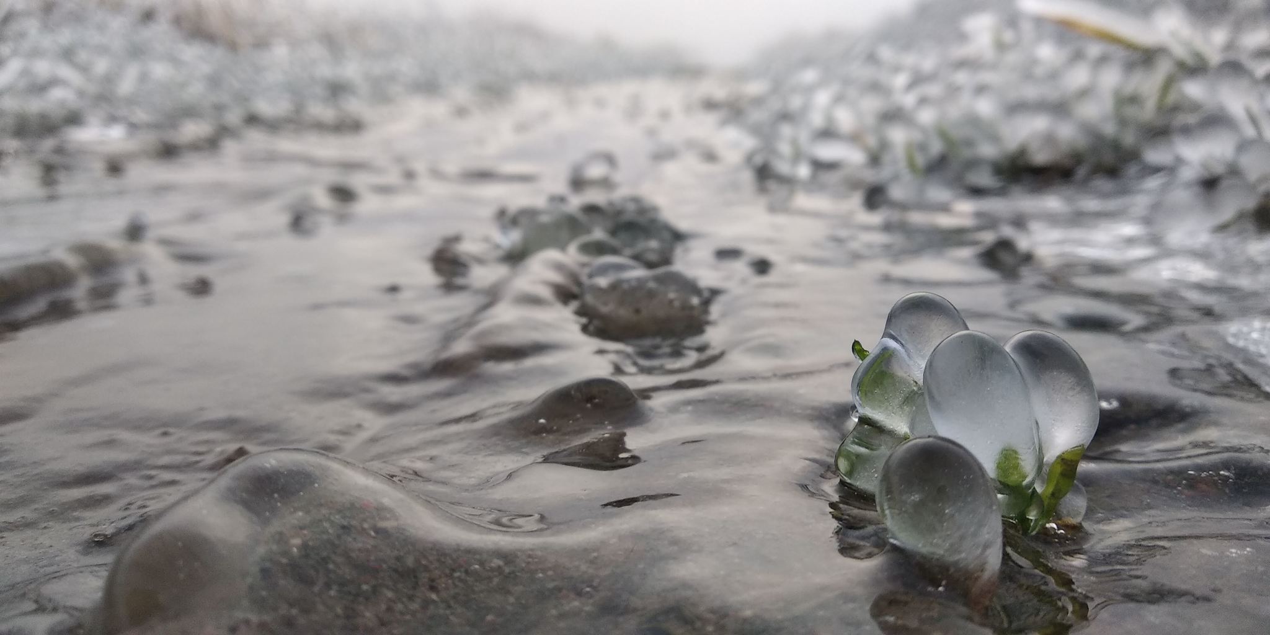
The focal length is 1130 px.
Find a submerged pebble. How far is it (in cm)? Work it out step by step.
Location: (643, 304)
Opposite edges: (582, 301), (709, 306)
Size in pixels = sqrt((709 - 582)^2 + (306 - 301)^2) = 127 px
Real size ≈ 2.9 cm
Depth = focal length * real size / size in pixels = 1130 * 2.9 / 127 = 25.8 cm
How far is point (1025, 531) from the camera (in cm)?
14.9
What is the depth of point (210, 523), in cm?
12.7
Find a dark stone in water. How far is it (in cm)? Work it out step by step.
Location: (580, 409)
Opposite edges: (507, 421), (639, 400)
Size in pixels = sqrt((639 - 507)^2 + (421 - 400)^2) = 134 px
Real size ≈ 2.3 cm
Depth = focal length * real size / size in pixels = 1130 * 2.3 / 134 = 19.4 cm
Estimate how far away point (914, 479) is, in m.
0.13
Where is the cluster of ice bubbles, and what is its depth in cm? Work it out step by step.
Location: (968, 433)
Opposite edges: (914, 294), (993, 586)
Size in pixels = sqrt((993 - 914)^2 + (586 - 294)^2) = 302 px
Real size ≈ 3.8 cm
Depth = focal length * real size / size in pixels = 1130 * 3.8 / 302 = 14.2 cm
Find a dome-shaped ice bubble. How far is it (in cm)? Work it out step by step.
Location: (944, 512)
Opposite edges: (905, 442), (991, 595)
Size in pixels = sqrt((991 - 905)^2 + (595 - 442)^2) = 176 px
Real size ≈ 2.0 cm
Depth = focal length * real size / size in pixels = 1130 * 2.0 / 176 = 12.8 cm
